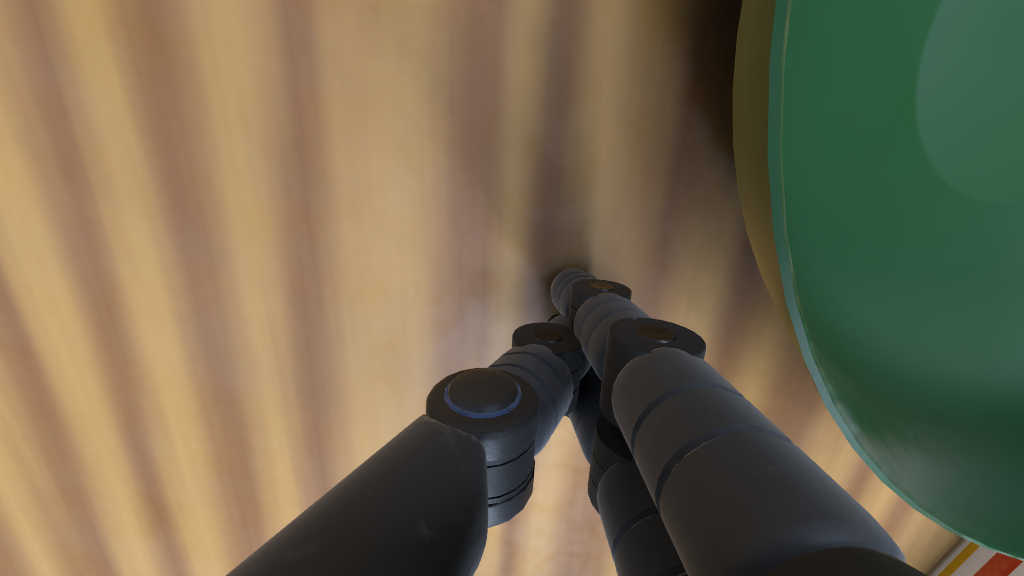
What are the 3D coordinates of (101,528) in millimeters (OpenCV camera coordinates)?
(-233, 137, 207)

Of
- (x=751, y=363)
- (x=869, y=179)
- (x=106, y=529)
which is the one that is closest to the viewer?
(x=869, y=179)

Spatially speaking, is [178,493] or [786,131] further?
[178,493]

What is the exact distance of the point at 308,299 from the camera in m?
0.168

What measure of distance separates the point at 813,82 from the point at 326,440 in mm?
262

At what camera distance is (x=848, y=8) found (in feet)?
0.401

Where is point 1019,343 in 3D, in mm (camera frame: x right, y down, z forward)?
(223, 24, 160)

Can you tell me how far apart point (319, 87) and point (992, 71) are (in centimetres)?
25.9

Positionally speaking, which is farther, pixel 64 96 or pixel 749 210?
pixel 64 96

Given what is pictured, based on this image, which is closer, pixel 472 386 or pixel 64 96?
pixel 472 386

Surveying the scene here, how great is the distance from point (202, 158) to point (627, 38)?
17.5 cm

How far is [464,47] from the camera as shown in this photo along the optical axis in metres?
0.138

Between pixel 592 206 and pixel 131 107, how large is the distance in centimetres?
18.6

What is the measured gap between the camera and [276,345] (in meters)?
0.175

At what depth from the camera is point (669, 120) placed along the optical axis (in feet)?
0.487

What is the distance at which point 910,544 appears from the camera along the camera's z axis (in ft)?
0.761

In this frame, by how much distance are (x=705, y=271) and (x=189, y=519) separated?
30.9 cm

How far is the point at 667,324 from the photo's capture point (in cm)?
9.9

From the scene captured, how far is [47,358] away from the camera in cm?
17.3

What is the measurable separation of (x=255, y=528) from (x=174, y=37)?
24.5 cm

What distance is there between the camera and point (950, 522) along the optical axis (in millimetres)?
106

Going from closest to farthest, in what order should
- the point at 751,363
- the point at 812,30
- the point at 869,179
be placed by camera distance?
the point at 812,30, the point at 869,179, the point at 751,363

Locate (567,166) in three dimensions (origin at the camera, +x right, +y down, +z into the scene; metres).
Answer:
(0.023, -0.051, 0.153)
